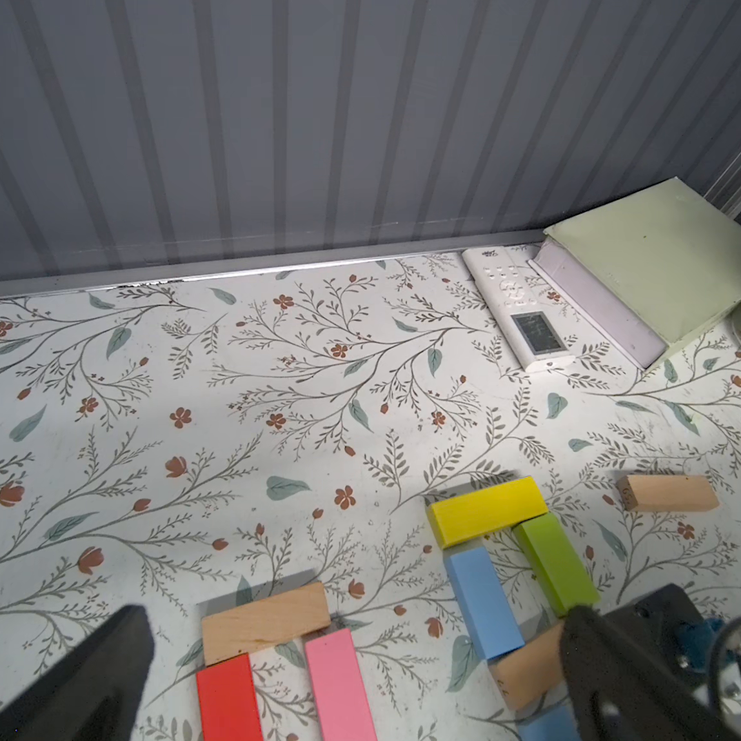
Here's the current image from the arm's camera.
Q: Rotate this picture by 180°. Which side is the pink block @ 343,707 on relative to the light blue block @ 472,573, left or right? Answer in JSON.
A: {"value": "right"}
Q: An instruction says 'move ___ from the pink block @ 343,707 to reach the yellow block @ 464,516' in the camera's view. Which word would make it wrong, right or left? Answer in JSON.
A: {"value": "left"}
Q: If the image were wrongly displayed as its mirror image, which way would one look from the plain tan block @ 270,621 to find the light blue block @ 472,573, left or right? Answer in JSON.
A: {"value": "left"}
